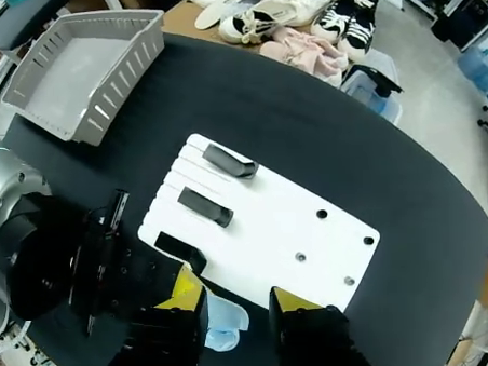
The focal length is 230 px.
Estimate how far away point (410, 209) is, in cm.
28.6
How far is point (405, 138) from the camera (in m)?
0.299
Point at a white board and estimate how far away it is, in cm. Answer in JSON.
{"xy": [275, 244], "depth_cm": 27.7}
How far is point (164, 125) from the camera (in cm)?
30.4
